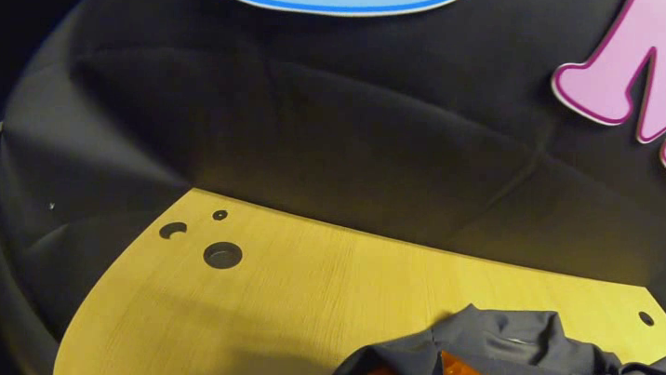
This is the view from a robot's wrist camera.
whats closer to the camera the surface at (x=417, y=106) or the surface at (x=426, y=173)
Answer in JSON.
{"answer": "surface at (x=417, y=106)"}
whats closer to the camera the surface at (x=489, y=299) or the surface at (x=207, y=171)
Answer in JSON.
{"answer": "surface at (x=489, y=299)"}
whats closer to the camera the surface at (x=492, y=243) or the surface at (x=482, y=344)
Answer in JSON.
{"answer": "surface at (x=482, y=344)"}
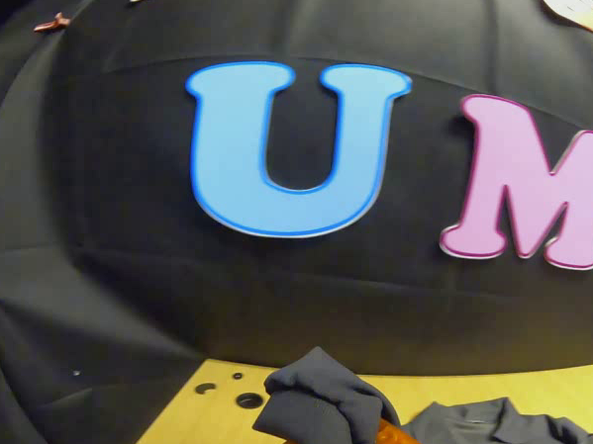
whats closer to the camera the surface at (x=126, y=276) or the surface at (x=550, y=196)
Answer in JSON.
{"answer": "surface at (x=550, y=196)"}
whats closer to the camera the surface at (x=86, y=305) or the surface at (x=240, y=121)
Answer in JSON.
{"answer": "surface at (x=240, y=121)"}
